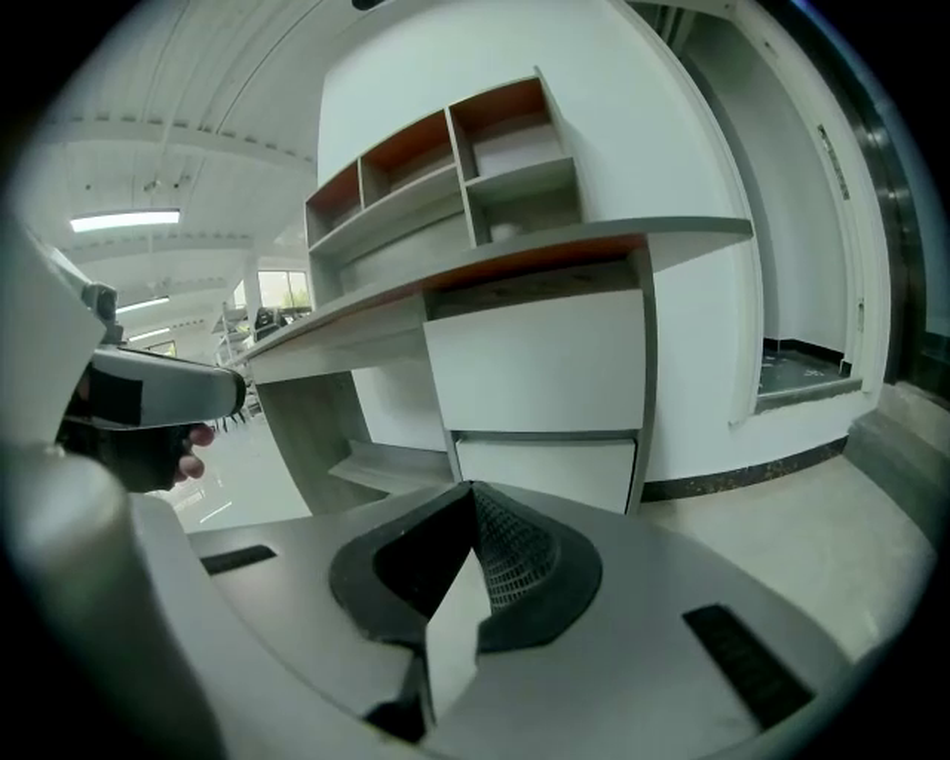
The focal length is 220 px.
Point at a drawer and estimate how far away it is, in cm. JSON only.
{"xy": [558, 365], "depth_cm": 18.7}
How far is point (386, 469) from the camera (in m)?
0.626
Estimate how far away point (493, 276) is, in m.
0.207
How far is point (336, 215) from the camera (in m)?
0.691
